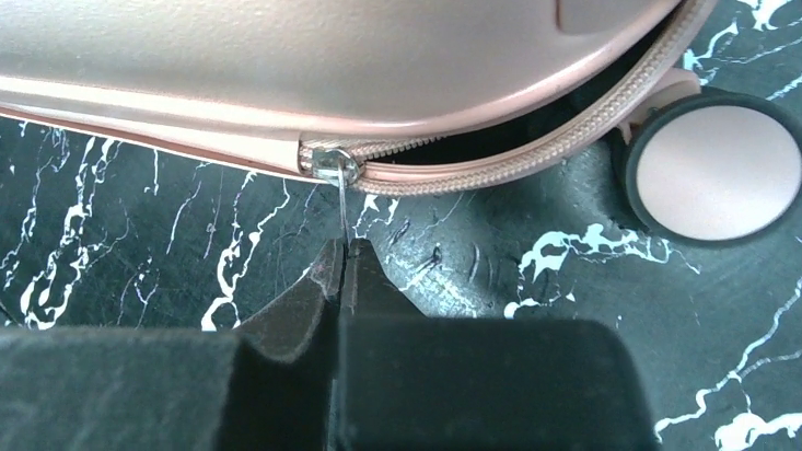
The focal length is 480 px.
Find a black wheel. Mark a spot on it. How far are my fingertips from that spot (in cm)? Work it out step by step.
Where the fingertips would meet: at (347, 249), depth ≈ 14.9 cm
Black wheel: at (708, 165), depth ≈ 16.4 cm
Forward = object depth - fingertip depth = 16.4 - 14.9 = 1.5 cm
Right of the fingertips ≈ 12.5 cm
Down from the fingertips ≈ -2.7 cm
Straight-line distance = √(forward² + right² + down²) = √(1.5² + 12.5² + (-2.7)²) = 12.9 cm
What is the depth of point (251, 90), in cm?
11.5
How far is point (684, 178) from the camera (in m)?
0.167
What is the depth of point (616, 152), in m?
0.211
